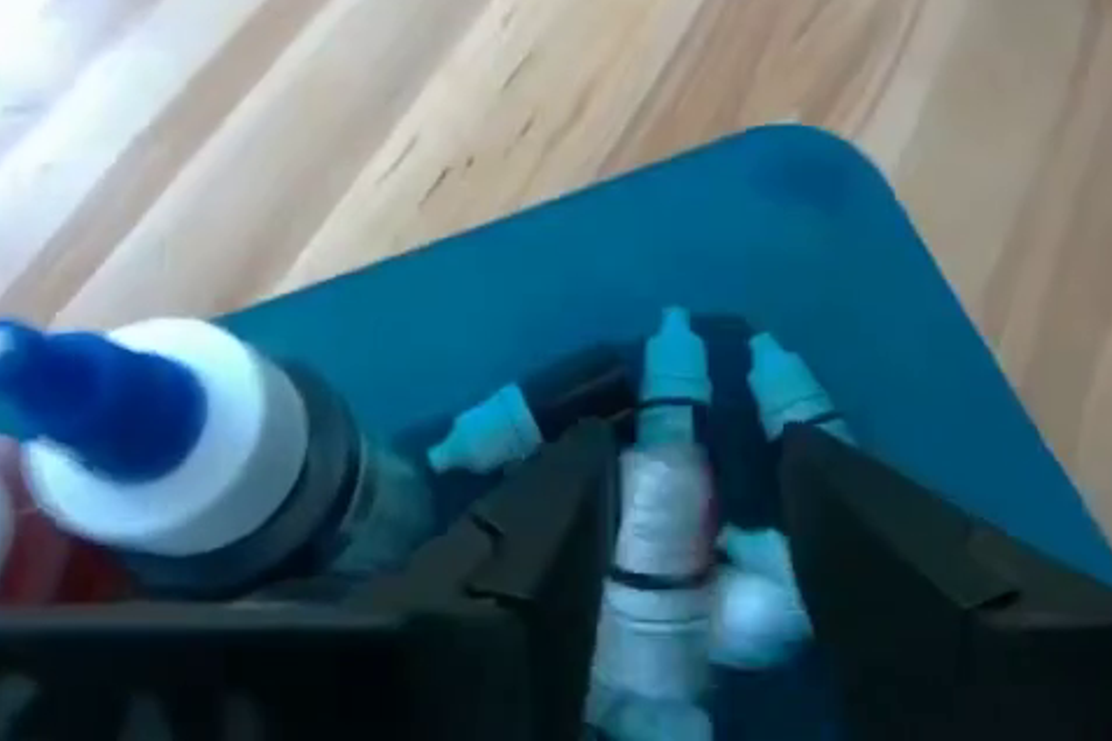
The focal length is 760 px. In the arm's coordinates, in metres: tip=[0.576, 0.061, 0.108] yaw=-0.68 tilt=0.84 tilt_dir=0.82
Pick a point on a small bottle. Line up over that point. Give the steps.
Small bottle: pixel (201, 462)
Where the gripper would land: (671, 535)
Error right in the image ≈ -0.063 m
Error up in the image ≈ -0.008 m (measured parallel to the ground, though from here the point appears above the landing spot)
Image right, in the arm's axes = (cos(yaw), sin(yaw)) = (cos(-0.68), sin(-0.68)) = (0.778, -0.629)
Image up, in the arm's axes = (-sin(yaw), cos(yaw)) = (0.629, 0.778)
Move = error right × image right + error up × image up = -0.063 × (0.778, -0.629) + (-0.008) × (0.629, 0.778) = (-0.054, 0.033) m
Goal = tip + move = (0.576, 0.061) + (-0.054, 0.033) = (0.522, 0.094) m
Distance to move = √((-0.054)² + 0.033²) = 0.063 m
Already lined up (within 0.02 m)? 0.063 ≥ 0.02, so no
